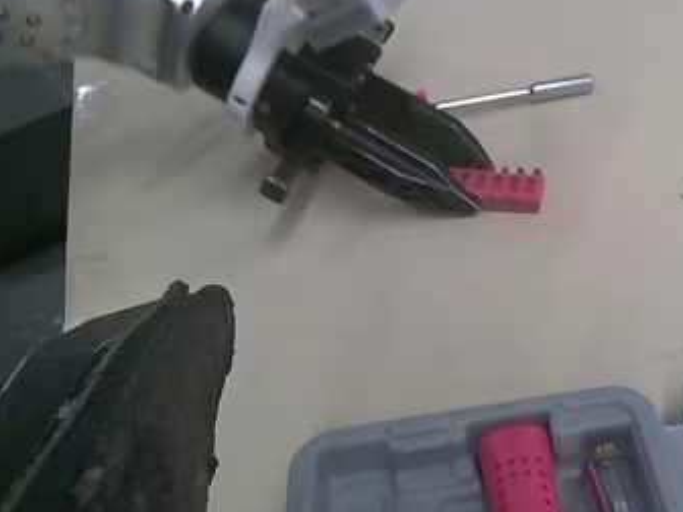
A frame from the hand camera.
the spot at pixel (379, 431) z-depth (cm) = 27
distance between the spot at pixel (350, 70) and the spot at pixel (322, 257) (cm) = 8
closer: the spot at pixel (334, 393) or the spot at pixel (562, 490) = spot at pixel (562, 490)
